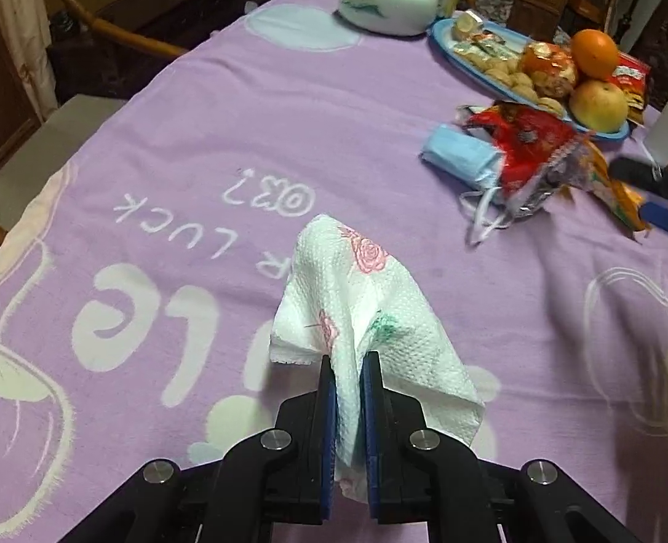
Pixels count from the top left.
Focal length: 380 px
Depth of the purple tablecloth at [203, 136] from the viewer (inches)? approx. 10.6 in
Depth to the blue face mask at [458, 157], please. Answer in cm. approx. 25.7 cm
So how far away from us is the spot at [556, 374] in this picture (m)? approx. 0.198 m
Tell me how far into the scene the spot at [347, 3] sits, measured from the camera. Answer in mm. approx. 412 mm
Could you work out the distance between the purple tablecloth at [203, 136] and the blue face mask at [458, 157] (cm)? approx. 19.3 cm
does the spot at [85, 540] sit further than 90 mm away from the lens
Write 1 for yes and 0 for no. 0
